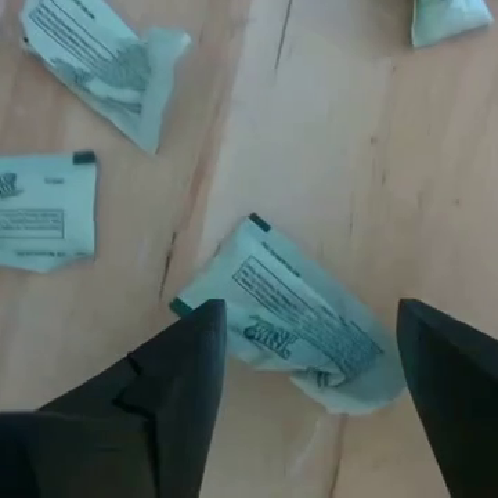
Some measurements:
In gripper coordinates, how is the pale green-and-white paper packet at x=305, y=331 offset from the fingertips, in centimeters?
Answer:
left by 0.4 / down by 0.6 / forward by 0.6
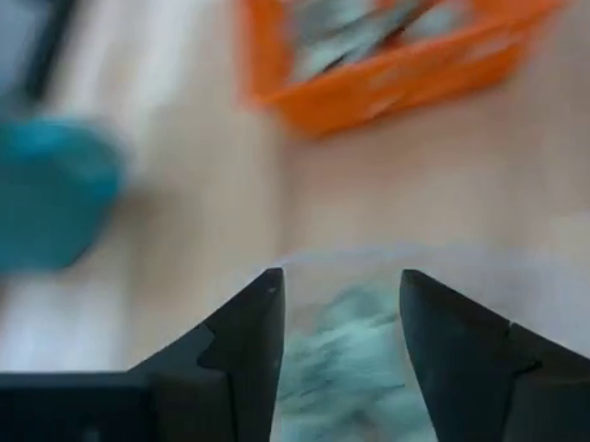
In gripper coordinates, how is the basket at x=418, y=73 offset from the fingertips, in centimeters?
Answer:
right by 4.6 / up by 5.1 / forward by 12.2
